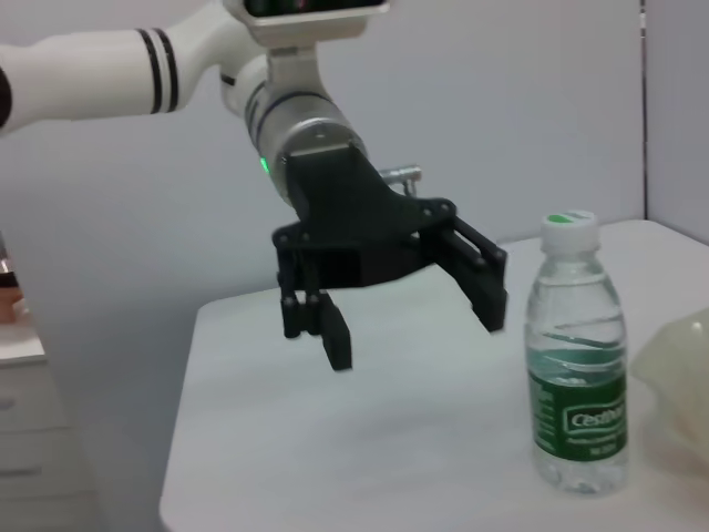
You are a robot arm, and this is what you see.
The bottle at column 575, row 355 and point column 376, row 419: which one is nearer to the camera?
the bottle at column 575, row 355

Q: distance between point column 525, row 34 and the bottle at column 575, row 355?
0.514 m

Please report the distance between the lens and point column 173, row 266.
0.831 m

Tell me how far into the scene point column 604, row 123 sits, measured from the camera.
0.841 m

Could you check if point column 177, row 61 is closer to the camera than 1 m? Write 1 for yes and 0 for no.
1

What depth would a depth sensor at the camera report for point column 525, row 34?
0.789 m

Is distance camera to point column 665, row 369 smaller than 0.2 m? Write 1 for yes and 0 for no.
0

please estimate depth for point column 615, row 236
0.844 m

